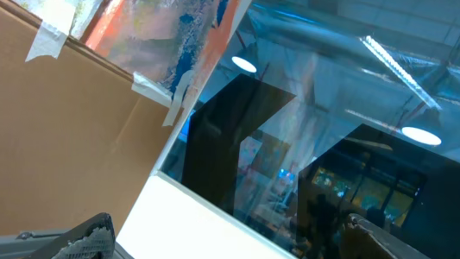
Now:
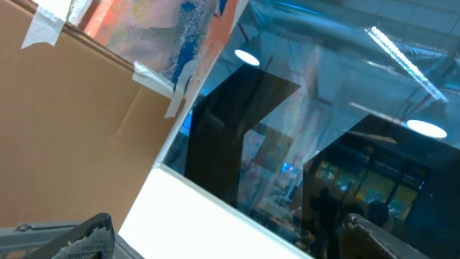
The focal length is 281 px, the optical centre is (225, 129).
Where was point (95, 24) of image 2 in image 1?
[96, 37]
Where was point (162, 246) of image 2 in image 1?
[161, 253]
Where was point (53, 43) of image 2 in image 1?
[55, 56]
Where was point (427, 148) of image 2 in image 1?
[422, 155]
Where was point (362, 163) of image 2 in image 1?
[358, 169]
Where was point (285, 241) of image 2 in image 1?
[280, 248]
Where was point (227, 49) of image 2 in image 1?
[225, 57]
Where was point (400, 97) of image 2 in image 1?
[395, 105]
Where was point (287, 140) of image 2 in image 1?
[284, 146]
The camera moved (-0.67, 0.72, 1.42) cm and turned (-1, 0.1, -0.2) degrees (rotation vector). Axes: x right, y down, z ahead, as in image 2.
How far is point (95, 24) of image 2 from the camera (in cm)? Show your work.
In image 1: (96, 37)
Lens distortion: small
With the camera's turn undone = (96, 37) rotated by (1, -0.1, 0.2) degrees = (95, 31)
Parallax in y = 31 - 24 = 7 px, too small to triangulate
Depth by eye ~ 54.3 cm
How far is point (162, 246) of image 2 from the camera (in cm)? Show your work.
In image 1: (161, 253)
Lens distortion: small
With the camera's turn undone = (161, 253) rotated by (1, -0.1, 0.2) degrees = (161, 247)
Parallax in x = 161 - 162 = -1 px, too small to triangulate
Depth by eye ~ 87.0 cm
